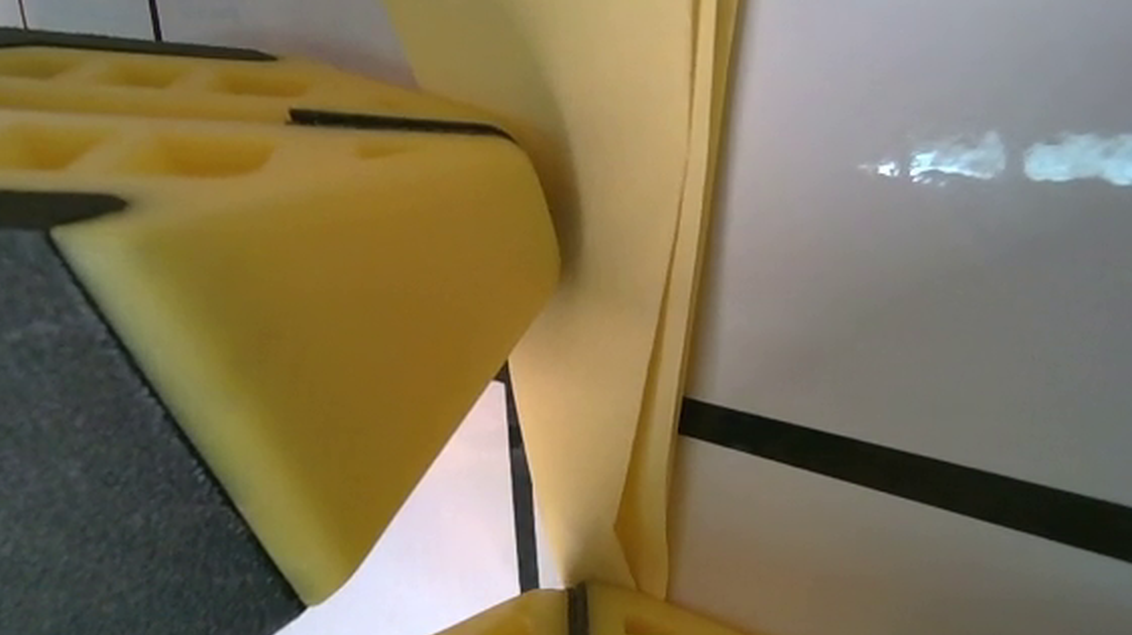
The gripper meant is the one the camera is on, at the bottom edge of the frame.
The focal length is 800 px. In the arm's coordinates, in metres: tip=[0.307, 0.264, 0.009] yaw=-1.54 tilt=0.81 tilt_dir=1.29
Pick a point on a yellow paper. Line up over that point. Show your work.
Yellow paper: pixel (642, 511)
Spot straight below the gripper: (602, 620)
Gap right in the picture ≈ 0.009 m
Gap up in the picture ≈ 0.018 m
Picture right, in the arm's axes = (cos(yaw), sin(yaw)) = (cos(-1.54), sin(-1.54)) = (0.031, -1.000)
Picture up, in the arm's axes = (-sin(yaw), cos(yaw)) = (1.000, 0.031)
Move = gap right · picture right + gap up · picture up = 0.009 · (0.031, -1.000) + 0.018 · (1.000, 0.031) = (0.018, -0.008) m
Goal = tip + move = (0.307, 0.264) + (0.018, -0.008) = (0.325, 0.256) m
Distance to move = √(0.018² + (-0.008)²) = 0.01970 m
Lined up before moving (within 0.02 m)? 0.01970 < 0.02, so yes
